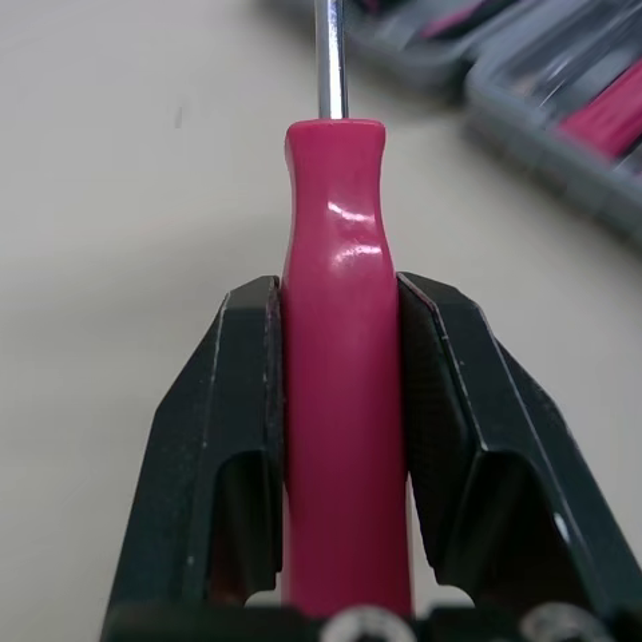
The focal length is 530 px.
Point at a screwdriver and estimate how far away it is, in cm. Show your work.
Location: (336, 174)
Edges: (283, 310), (398, 307)
Apparent span = sqrt((398 - 283)**2 + (310 - 307)**2) = 115 px
Physical span ~ 1.9 cm
Distance = focal length * physical span / apparent span = 530 * 1.9 / 115 = 8.8 cm
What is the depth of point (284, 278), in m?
0.09
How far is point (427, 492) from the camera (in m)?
0.07
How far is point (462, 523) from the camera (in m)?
0.06
